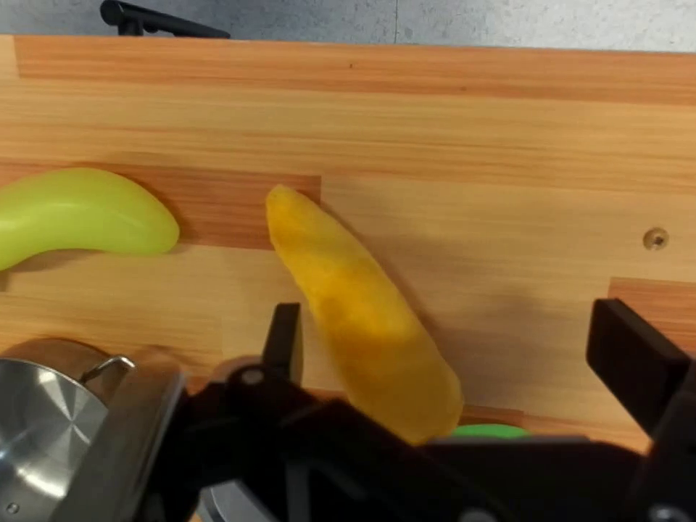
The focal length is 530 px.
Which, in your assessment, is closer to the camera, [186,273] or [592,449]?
[592,449]

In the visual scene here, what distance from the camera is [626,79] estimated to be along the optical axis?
17.7cm

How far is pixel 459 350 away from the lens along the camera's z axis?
214 mm

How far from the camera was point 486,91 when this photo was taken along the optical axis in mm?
185

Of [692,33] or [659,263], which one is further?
[692,33]

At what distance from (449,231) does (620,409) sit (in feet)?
0.330

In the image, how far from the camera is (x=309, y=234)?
196 millimetres

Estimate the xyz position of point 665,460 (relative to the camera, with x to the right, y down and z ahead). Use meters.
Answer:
(0.048, 0.030, 0.079)

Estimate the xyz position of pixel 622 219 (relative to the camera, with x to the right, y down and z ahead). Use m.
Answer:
(0.099, -0.015, 0.190)

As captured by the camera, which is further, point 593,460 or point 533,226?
point 533,226

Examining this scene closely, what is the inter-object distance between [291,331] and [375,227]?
7.9cm

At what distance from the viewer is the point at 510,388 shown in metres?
0.215

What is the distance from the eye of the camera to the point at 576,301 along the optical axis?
201 mm

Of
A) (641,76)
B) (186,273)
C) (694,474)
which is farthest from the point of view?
(186,273)

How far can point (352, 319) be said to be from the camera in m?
0.193

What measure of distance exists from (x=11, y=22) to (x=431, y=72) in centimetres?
91.6

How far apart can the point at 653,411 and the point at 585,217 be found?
0.083 metres

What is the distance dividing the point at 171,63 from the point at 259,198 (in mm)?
59

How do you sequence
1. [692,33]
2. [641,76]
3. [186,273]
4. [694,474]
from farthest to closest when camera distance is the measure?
[692,33] > [186,273] > [641,76] > [694,474]

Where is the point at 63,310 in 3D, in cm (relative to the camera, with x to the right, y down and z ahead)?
(-12.4, 2.2, 23.6)

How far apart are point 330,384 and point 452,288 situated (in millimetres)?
67

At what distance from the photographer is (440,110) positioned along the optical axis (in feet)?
0.621

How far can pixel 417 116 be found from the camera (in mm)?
191
